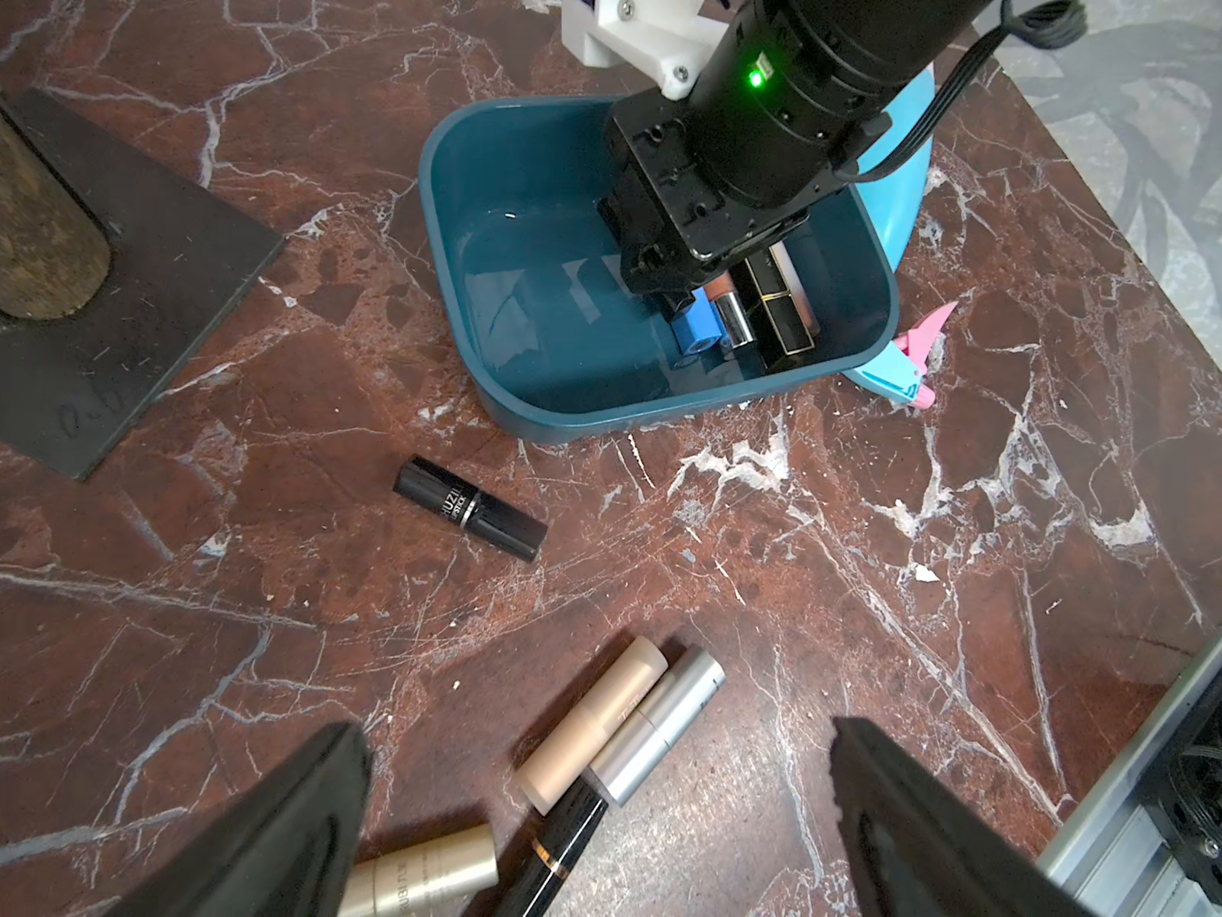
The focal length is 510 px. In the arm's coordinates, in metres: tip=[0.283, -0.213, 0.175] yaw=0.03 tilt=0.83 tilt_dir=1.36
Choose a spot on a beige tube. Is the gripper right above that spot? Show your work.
Beige tube: at (570, 746)
Where the gripper would land: (510, 684)
Error right in the picture ≈ 0.026 m
Error up in the picture ≈ -0.024 m
Picture right, in the arm's axes = (cos(yaw), sin(yaw)) = (cos(0.03), sin(0.03)) = (1.000, 0.030)
Picture up, in the arm's axes = (-sin(yaw), cos(yaw)) = (-0.030, 1.000)
Move = error right × picture right + error up × picture up = 0.026 × (1.000, 0.030) + (-0.024) × (-0.030, 1.000) = (0.027, -0.023) m
Goal = tip + move = (0.283, -0.213) + (0.027, -0.023) = (0.310, -0.236) m
Distance to move = √(0.027² + (-0.023)²) = 0.035 m
Lined up (within 0.02 m)? 0.035 ≥ 0.02, so no
